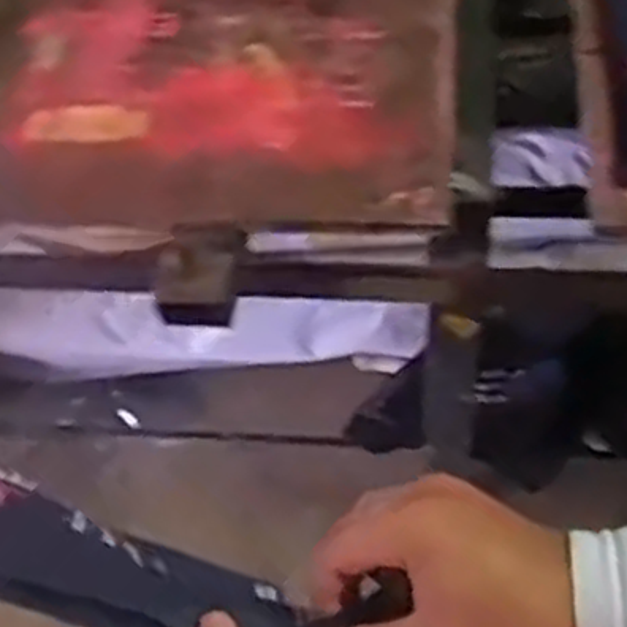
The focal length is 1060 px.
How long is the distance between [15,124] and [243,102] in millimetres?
205

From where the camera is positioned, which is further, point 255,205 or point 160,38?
point 160,38

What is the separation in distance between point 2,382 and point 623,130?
1.189 m

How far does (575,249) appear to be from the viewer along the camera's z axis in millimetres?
1045

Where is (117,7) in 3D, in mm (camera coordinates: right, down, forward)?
(-182, -286, 975)

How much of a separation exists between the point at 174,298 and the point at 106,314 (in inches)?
31.79

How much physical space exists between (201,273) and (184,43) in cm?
25.6

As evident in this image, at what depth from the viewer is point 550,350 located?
1.510 meters

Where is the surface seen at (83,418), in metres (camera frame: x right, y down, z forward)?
(-0.372, 0.168, 1.749)

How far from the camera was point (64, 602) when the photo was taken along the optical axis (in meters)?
0.475

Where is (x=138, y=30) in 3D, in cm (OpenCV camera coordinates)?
(-16.0, -25.8, 95.6)

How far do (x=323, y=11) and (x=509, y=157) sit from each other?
0.751 m

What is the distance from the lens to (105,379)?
1.732 m

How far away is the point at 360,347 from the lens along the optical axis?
64.26 inches

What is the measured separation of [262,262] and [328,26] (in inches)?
9.18

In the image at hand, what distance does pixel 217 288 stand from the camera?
83.7 cm

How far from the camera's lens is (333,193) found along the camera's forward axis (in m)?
0.870

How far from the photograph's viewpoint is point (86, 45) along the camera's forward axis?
93.7 cm

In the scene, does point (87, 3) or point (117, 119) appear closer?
point (117, 119)

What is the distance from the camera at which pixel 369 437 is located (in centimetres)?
149.7
